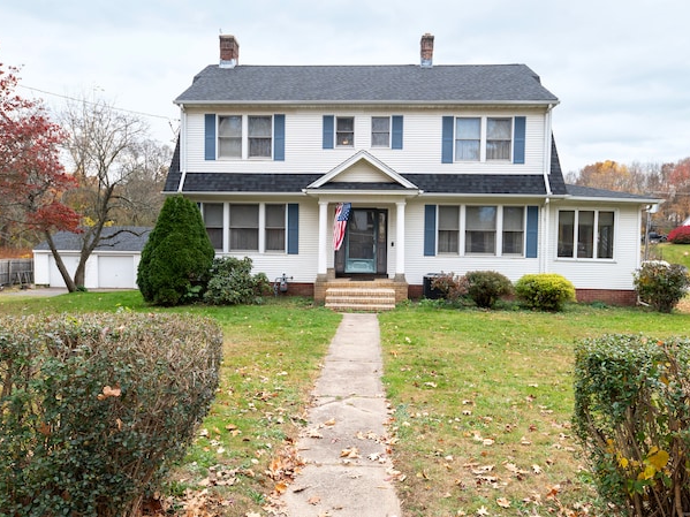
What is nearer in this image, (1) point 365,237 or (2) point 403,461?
(2) point 403,461

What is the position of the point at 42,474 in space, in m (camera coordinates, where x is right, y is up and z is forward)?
(-1.61, -1.15, 2.64)

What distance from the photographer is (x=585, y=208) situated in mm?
15647

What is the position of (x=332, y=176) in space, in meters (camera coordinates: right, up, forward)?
(-0.39, 2.51, 15.11)

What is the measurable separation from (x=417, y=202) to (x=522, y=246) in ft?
12.0

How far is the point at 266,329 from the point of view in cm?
1022

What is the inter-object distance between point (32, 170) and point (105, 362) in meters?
14.2

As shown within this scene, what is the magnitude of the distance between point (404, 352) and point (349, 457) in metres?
4.07

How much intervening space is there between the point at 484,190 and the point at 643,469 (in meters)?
13.4

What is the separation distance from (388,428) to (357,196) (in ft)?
34.6

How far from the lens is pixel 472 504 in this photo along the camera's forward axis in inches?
138

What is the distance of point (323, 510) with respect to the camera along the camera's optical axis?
3.43 metres

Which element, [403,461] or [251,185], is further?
[251,185]

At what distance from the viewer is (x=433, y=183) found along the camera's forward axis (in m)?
15.6

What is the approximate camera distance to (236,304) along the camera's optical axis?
1406cm

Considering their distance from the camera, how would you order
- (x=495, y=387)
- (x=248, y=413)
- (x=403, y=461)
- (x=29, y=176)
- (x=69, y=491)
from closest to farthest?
(x=69, y=491) → (x=403, y=461) → (x=248, y=413) → (x=495, y=387) → (x=29, y=176)

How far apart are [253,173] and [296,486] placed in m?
13.4

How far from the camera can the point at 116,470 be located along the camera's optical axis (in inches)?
108

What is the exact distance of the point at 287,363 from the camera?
24.6 ft

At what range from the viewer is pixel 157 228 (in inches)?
548

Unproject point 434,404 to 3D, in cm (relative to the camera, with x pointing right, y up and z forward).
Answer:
(104, -169, 567)

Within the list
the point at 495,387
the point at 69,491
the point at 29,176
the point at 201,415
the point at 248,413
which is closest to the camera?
the point at 69,491

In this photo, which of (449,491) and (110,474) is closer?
(110,474)
